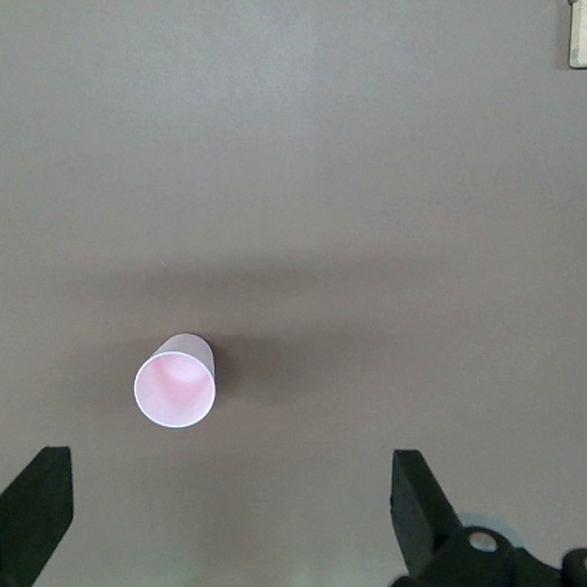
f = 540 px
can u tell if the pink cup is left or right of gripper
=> left
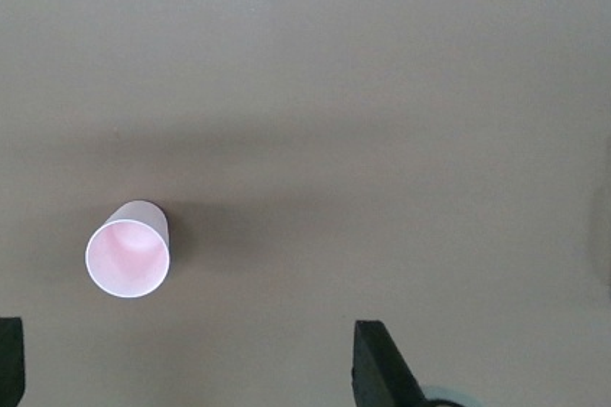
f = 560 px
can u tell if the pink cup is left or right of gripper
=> left
